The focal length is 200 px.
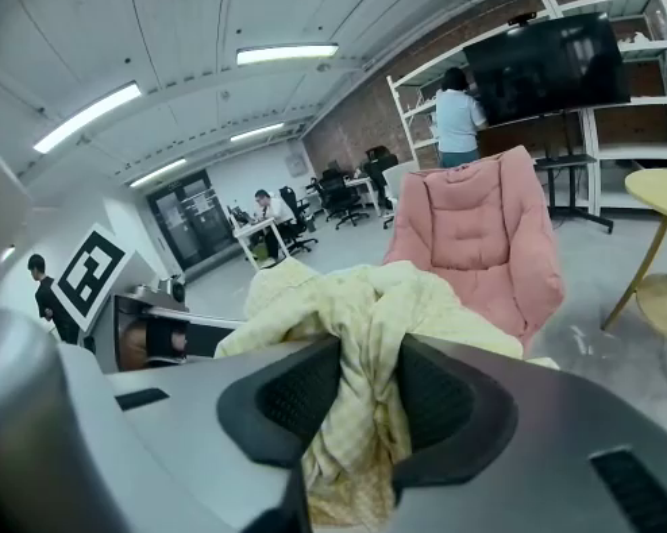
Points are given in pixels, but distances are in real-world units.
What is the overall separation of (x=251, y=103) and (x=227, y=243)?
3.538 m

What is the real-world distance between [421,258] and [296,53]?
2533 millimetres

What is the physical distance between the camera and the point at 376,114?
9.742 ft

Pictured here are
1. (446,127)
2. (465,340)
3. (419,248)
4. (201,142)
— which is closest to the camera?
(465,340)

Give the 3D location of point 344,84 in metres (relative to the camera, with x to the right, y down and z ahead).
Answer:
(0.087, -3.549, 3.078)

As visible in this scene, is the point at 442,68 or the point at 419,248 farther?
the point at 442,68

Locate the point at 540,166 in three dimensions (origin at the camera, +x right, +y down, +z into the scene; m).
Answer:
(1.656, -0.762, 1.003)

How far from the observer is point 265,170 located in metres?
5.283

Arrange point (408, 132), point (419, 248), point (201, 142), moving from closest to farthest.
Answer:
point (419, 248) < point (408, 132) < point (201, 142)

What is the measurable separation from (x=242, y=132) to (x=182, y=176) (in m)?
2.347

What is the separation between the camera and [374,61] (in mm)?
2277

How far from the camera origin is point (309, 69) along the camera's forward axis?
84.17 inches

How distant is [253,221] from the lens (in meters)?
3.254

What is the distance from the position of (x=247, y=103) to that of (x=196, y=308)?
11.936 ft

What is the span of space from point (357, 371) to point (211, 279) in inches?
195.26

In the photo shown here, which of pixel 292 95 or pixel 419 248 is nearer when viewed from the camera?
pixel 419 248

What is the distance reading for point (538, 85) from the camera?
651mm

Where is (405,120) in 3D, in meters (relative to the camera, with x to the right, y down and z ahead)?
(0.864, -1.834, 2.056)

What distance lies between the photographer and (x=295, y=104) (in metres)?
3.716

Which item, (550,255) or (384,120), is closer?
(550,255)

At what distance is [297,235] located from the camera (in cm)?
344.3

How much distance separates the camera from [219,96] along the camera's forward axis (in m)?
2.363

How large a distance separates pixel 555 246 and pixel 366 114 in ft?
12.926
